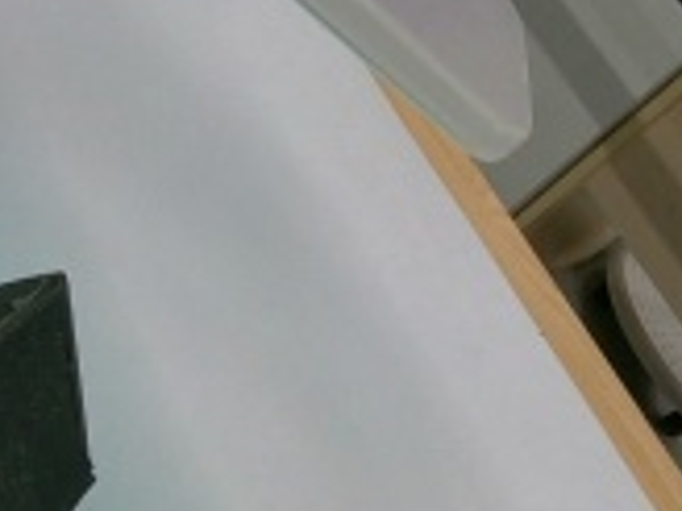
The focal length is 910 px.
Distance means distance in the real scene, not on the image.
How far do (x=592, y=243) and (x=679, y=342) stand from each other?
28.6cm

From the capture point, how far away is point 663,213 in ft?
4.723

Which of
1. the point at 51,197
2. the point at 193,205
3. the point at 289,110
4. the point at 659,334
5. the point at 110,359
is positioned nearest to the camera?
the point at 110,359

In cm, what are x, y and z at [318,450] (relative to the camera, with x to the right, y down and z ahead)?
(-0.7, 6.5, 30.4)

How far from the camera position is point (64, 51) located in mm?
347

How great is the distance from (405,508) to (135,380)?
105 mm

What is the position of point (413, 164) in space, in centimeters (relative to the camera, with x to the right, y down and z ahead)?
(3.9, -4.8, 47.7)

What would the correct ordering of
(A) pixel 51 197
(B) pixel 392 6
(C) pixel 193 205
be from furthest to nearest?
(C) pixel 193 205
(A) pixel 51 197
(B) pixel 392 6

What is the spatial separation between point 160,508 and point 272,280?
0.369ft

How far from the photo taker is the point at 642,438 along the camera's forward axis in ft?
1.656

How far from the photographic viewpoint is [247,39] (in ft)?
1.457

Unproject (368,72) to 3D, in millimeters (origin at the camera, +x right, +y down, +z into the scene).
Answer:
(16, -103, 508)

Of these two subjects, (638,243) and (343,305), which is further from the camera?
(638,243)

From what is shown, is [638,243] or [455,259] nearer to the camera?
[455,259]

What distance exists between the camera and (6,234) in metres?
0.276

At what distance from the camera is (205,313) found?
309 millimetres

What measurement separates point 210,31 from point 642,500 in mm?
300

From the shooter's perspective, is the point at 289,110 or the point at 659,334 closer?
the point at 289,110

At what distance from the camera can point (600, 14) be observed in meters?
1.453

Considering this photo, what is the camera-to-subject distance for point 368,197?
16.84 inches

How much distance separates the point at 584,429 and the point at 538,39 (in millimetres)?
1215

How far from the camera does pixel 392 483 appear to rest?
12.44 inches

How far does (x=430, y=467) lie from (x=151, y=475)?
11.7 cm
